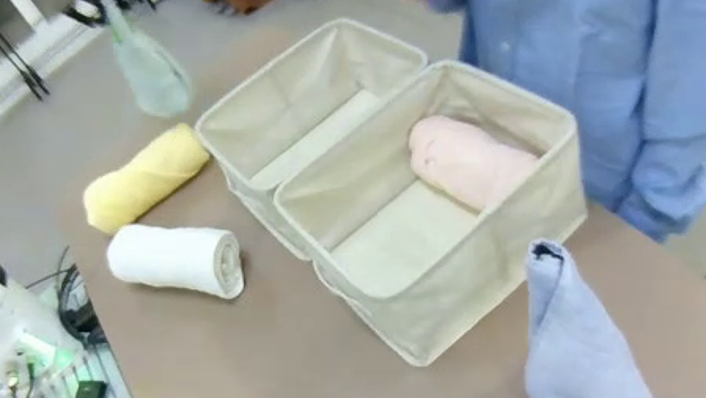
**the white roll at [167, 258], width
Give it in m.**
0.079 m.

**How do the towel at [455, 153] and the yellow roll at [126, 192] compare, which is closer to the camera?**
The towel.

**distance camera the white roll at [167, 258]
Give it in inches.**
29.4 in.

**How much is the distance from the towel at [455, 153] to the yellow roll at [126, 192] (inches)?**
21.2 in.

